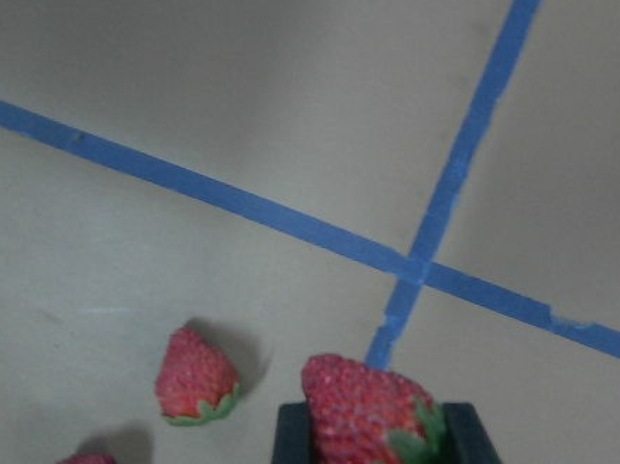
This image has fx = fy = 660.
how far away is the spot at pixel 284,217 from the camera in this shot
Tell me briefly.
Looks like 252 mm.

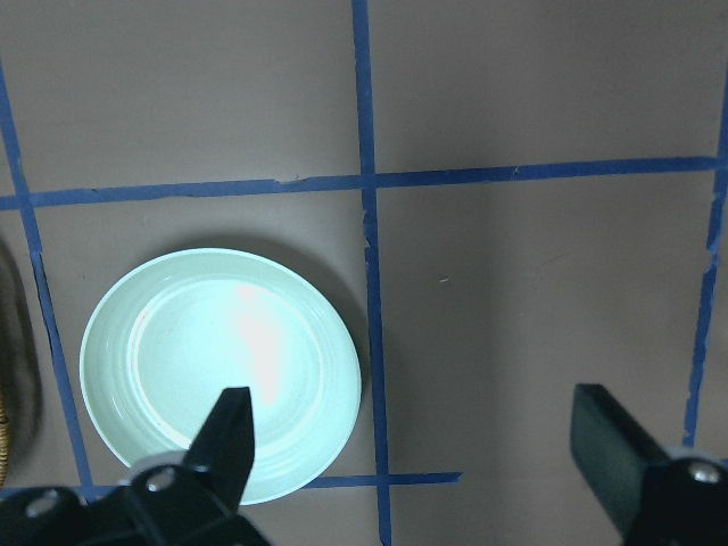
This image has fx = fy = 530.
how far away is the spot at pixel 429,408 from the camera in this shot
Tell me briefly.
Looks like 406 mm.

